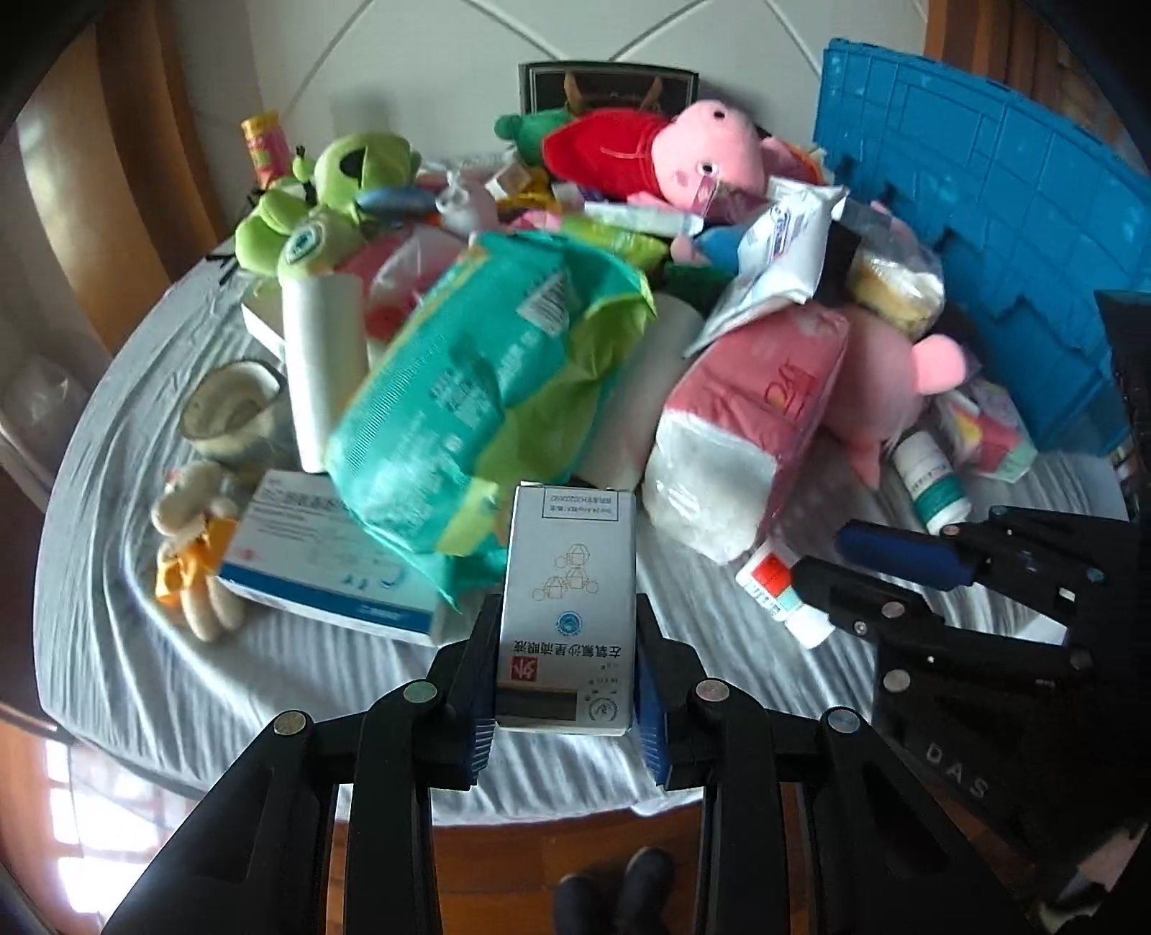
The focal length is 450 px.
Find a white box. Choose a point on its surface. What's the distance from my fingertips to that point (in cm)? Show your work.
Where the fingertips would meet: pixel (569, 605), depth ~ 13.1 cm
White box: pixel (569, 605), depth ~ 10.3 cm
Forward = object depth - fingertip depth = 10.3 - 13.1 = -2.8 cm
Right of the fingertips ~ 0.0 cm
Down from the fingertips ~ -0.8 cm
Straight-line distance = sqrt(forward**2 + right**2 + down**2) = sqrt((-2.8)**2 + 0.0**2 + (-0.8)**2) = 2.9 cm
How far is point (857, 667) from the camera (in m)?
0.236
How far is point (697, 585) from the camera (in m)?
0.270
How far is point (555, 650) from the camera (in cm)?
9.8
